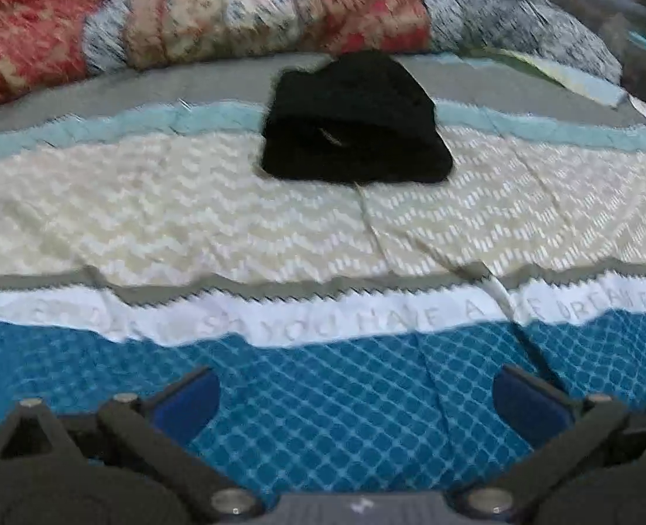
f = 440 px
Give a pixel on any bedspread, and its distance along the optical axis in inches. column 352, row 428, 10 inches
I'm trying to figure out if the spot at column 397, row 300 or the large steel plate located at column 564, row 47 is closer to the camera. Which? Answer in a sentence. I don't see any large steel plate in this image.
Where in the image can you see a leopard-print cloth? This image doesn't seem to have a leopard-print cloth in it.
